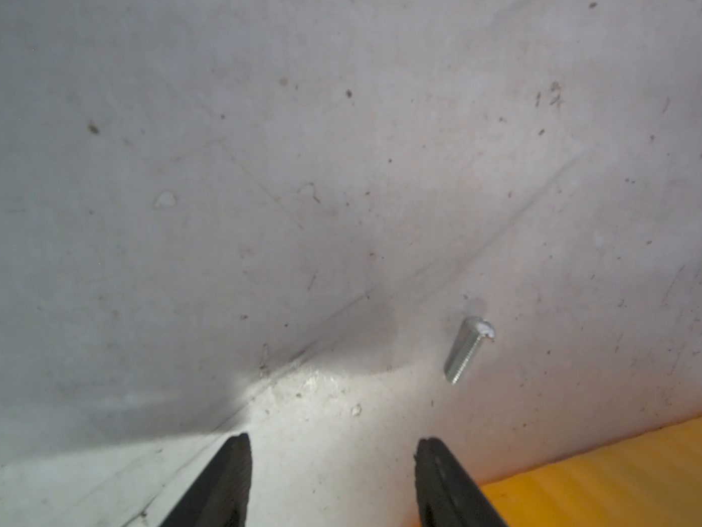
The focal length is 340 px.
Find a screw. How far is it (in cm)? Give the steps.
Position in the image: (475, 328)
Edges: (444, 370), (486, 321)
Size in pixels = √((486 − 444)² + (370 − 321)²) = 65 px
Real size ≈ 2.1 cm
Depth = focal length × real size / size in pixels = 340 × 2.1 / 65 = 11.0 cm
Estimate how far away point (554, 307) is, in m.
0.13
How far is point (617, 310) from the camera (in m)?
0.14
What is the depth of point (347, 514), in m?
0.13
